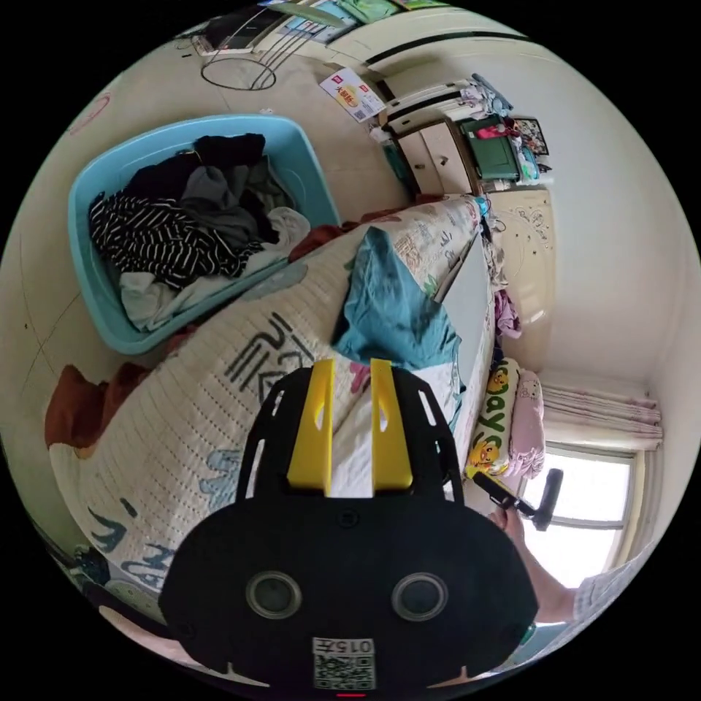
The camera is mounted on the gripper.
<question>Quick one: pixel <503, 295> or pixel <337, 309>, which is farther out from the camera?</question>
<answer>pixel <503, 295></answer>
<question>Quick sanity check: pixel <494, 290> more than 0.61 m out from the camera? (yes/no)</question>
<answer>yes</answer>
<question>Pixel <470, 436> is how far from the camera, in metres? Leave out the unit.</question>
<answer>1.179</answer>
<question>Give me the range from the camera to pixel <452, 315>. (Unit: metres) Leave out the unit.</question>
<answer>0.478</answer>
